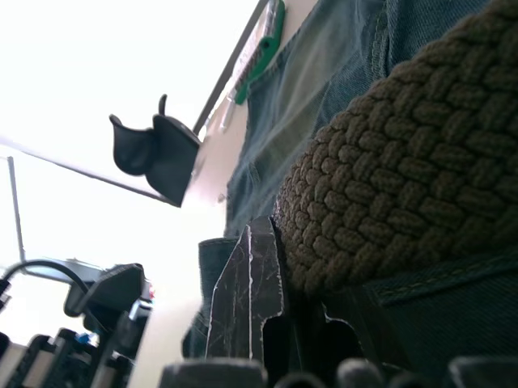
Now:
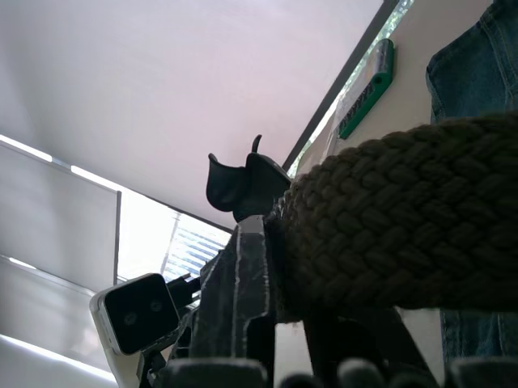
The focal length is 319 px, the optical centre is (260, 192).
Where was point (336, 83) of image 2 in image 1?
[241, 41]
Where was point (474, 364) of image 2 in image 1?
on the gripper
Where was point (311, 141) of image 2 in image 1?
[219, 102]
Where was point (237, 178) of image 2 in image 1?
[145, 141]
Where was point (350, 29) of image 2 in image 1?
out of view
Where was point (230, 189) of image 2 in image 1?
[138, 153]
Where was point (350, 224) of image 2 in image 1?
on the gripper
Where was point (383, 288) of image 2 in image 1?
on the gripper
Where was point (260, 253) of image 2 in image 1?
on the gripper
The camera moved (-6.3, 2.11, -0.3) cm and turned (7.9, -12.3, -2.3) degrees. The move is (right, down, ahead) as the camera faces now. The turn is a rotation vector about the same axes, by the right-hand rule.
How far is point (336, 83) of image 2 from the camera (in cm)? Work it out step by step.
Same point in image 1: (241, 41)
Lens distortion: small
Without the rotation = (241, 41) rotated by (-7.9, 12.3, 2.3) degrees = (314, 91)
Parallax in x = 314 - 336 = -22 px
Pixels from centre = 314 - 260 = 54 px
Depth = (focal length * move right - pixels from centre * move ahead) / parallax = (319 * (-6.3) - 54 * (-0.3)) / (-22) = (-2009.7 - (-16.2)) / (-22) = -1993.5 / (-22) = 90.6 cm
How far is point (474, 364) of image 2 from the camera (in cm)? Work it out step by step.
Same point in image 1: it moves with the camera, so can't triangulate
Depth by eye ~ 5.0 cm
